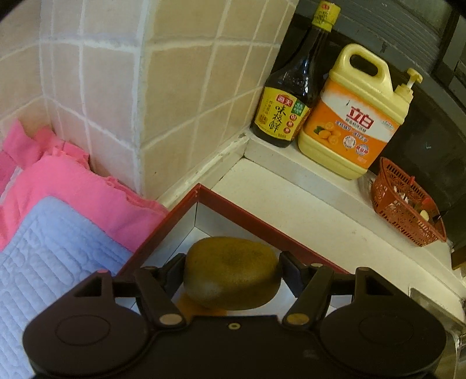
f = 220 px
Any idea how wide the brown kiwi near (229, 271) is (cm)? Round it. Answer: ~6 cm
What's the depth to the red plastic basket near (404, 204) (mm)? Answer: ~278 mm
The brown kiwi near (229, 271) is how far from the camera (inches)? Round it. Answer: ~5 in
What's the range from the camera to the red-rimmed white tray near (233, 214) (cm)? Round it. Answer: ~17 cm
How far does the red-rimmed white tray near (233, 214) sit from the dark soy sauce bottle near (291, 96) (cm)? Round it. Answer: ~22 cm
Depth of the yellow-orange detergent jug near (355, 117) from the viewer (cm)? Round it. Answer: ~28 cm
